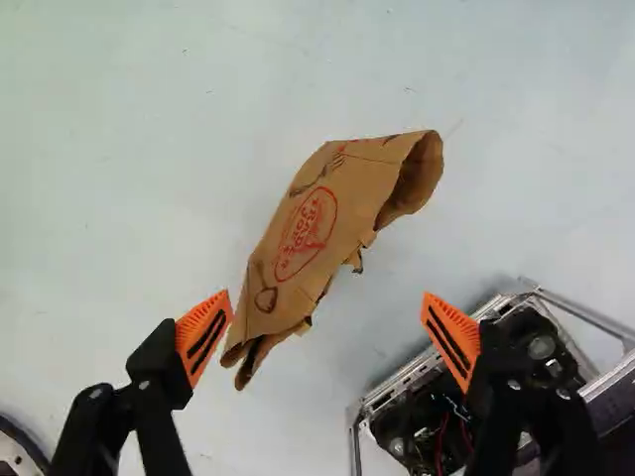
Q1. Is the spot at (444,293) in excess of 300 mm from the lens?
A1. yes

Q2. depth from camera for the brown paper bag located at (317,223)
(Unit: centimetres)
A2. It's 38.0 cm away.

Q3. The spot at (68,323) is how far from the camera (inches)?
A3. I'd estimate 25.9 in.

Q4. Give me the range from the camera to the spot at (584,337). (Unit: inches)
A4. It's 24.2 in away.

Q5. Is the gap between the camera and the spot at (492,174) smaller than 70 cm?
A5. yes

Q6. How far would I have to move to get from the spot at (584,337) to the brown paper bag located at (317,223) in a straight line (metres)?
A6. Roughly 0.794 m.

